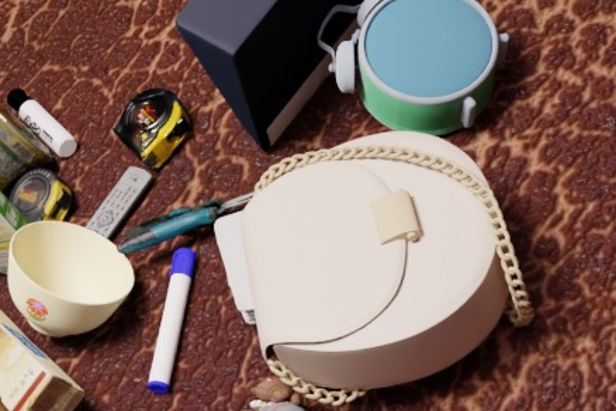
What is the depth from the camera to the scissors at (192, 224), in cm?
121.0
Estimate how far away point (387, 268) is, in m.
1.00
